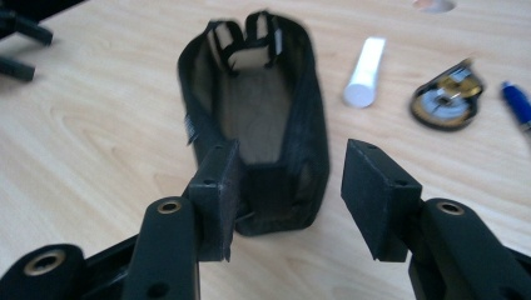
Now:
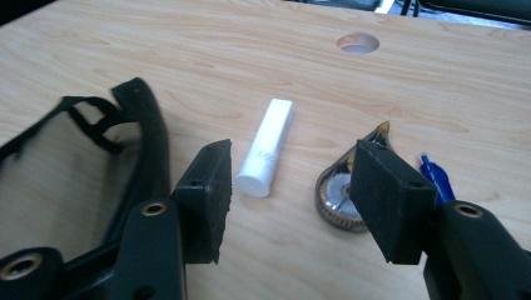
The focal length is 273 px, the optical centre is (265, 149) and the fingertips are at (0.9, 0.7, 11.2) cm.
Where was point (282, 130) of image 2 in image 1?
[380, 59]
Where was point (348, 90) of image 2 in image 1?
[429, 39]
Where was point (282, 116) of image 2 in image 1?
[379, 49]
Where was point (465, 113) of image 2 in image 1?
out of view
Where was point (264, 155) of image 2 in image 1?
[370, 72]
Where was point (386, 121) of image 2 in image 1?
[468, 58]
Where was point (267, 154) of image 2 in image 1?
[372, 72]
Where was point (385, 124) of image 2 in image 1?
[467, 60]
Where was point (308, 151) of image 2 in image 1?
[399, 79]
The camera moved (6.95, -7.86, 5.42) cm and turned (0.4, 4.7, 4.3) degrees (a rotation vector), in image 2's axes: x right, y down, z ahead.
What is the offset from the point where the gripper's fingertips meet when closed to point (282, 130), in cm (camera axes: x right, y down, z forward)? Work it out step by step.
Same point in image 1: (380, 59)
Lens distortion: small
Without the rotation = (380, 59) rotated by (-0.4, -4.7, -4.3) degrees = (348, 56)
Parallax in y = 56 - 130 = -74 px
Pixels from centre = 56 - 149 = -93 px
Depth = (focal length · move down - pixels from centre · move ahead) / parallax = (273 · (-7.86) - (-93) · 5.42) / (-74) = (-2145.78 - (-504.06)) / (-74) = -1641.72 / (-74) = 22.2 cm
Right of the camera = (x - centre x) · depth / focal length = (282 - 265) · 22.2 / 273 = 1.4 cm
Down from the camera = (y - centre y) · depth / focal length = (130 - 149) · 22.2 / 273 = -1.5 cm
From the fingertips = (right, down, depth) - fingertips = (1.4, -1.5, 22.2) - (0.9, 0.7, 11.2) = (0.5, -2.2, 11.0) cm
Between the fingers? no
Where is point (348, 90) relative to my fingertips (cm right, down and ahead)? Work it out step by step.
Same point in image 1: (429, 39)
Lens distortion: small
Without the rotation = (429, 39) rotated by (-0.4, -4.7, -4.3) degrees = (391, 35)
Parallax in y = 35 - 90 = -55 px
Pixels from centre = 35 - 149 = -114 px
Depth = (focal length · move down - pixels from centre · move ahead) / parallax = (273 · (-7.86) - (-114) · 5.42) / (-55) = (-2145.78 - (-617.88)) / (-55) = -1527.9 / (-55) = 27.8 cm
Right of the camera = (x - centre x) · depth / focal length = (348 - 265) · 27.8 / 273 = 8.5 cm
Down from the camera = (y - centre y) · depth / focal length = (90 - 149) · 27.8 / 273 = -6.0 cm
From the fingertips = (right, down, depth) - fingertips = (8.5, -6.0, 27.8) - (0.9, 0.7, 11.2) = (7.6, -6.7, 16.6) cm
Between the fingers? no
